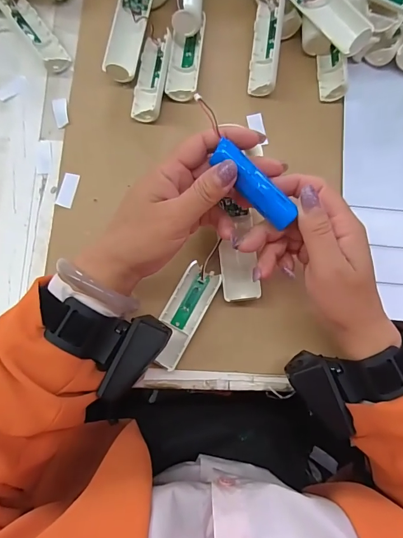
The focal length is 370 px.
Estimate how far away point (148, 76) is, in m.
0.371
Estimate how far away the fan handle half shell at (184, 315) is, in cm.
33.8
